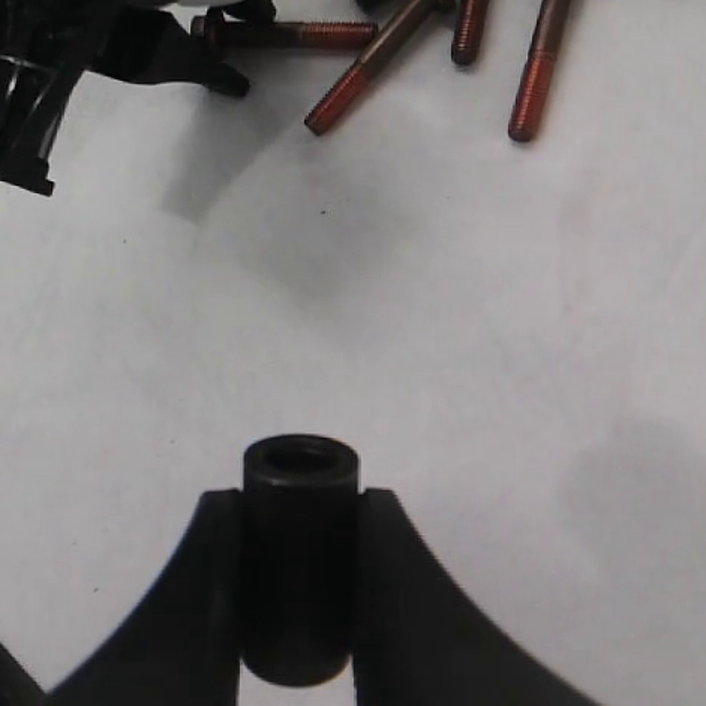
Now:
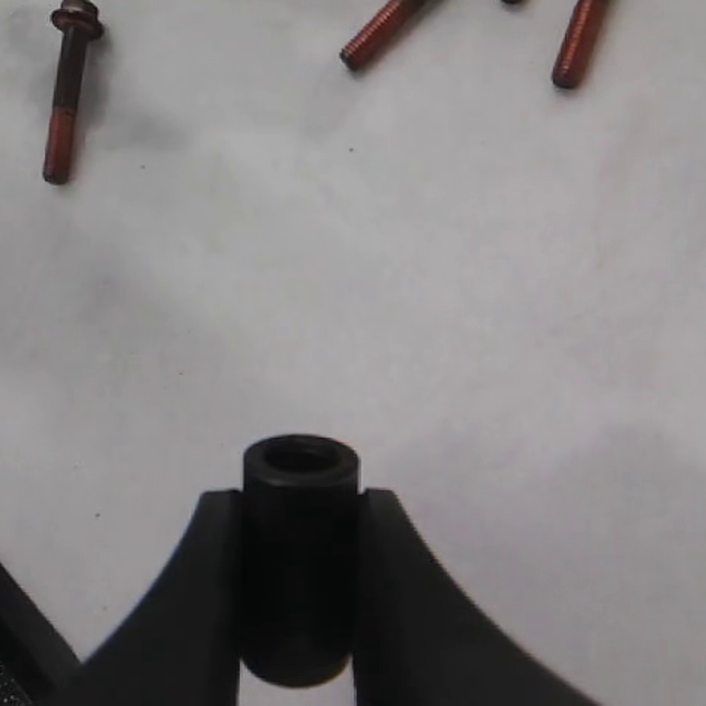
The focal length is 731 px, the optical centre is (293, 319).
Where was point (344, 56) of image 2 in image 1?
[308, 123]
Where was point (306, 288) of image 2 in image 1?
[285, 349]
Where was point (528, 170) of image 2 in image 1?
[491, 222]
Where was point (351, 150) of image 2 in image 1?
[321, 212]
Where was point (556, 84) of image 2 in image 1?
[513, 139]
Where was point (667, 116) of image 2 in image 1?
[620, 164]
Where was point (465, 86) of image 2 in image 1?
[426, 145]
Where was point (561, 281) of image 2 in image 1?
[531, 328]
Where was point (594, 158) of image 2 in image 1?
[554, 207]
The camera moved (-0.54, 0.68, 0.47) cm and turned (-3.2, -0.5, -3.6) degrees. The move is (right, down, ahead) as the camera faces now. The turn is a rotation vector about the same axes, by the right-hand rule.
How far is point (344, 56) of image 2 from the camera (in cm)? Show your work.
In image 1: (308, 123)
Lens distortion: small
Corrected for the turn = (308, 123) rotated by (3.2, 0.5, 3.6) degrees = (328, 80)
Disparity in y = 80 − 56 = 24 px
Pixels from centre = 80 − 319 = -239 px
Depth = (focal length × move down − pixels from centre × move ahead) / disparity = (731 × 0.68 − (-239) × 0.47) / 24 = (497.08 − (-112.33)) / 24 = 609.41 / 24 = 25.4 cm
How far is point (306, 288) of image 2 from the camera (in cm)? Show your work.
In image 1: (285, 349)
Lens distortion: small
Corrected for the turn = (285, 349) rotated by (3.2, 0.5, 3.6) degrees = (291, 308)
Disparity in y = 308 − 288 = 20 px
Pixels from centre = 308 − 319 = -11 px
Depth = (focal length × move down − pixels from centre × move ahead) / disparity = (731 × 0.68 − (-11) × 0.47) / 20 = (497.08 − (-5.17)) / 20 = 502.25 / 20 = 25.1 cm
